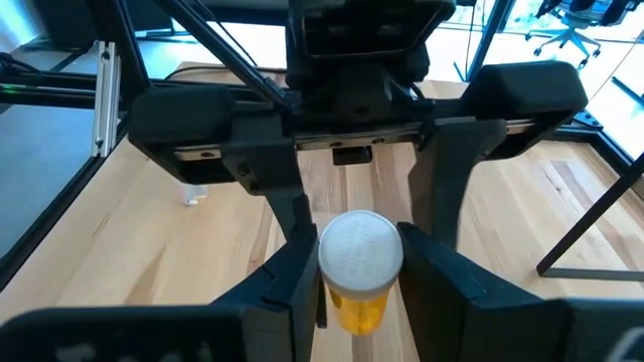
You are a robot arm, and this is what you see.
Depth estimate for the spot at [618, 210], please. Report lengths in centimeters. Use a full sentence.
The camera's distance to the spot at [618, 210] comes out to 42.4 centimeters.

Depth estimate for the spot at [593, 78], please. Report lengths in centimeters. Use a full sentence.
The camera's distance to the spot at [593, 78] comes out to 276.0 centimeters.

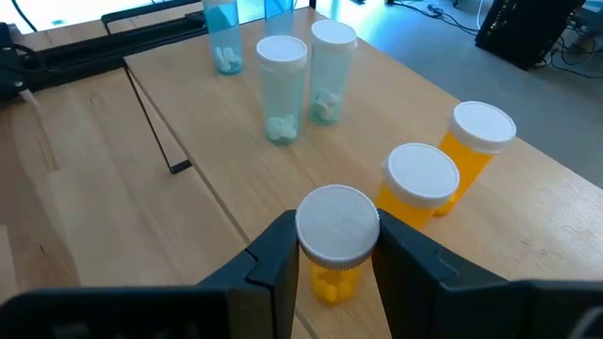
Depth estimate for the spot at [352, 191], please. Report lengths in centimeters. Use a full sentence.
The camera's distance to the spot at [352, 191] comes out to 10.2 centimeters.

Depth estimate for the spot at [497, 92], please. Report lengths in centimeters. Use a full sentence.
The camera's distance to the spot at [497, 92] comes out to 200.0 centimeters.

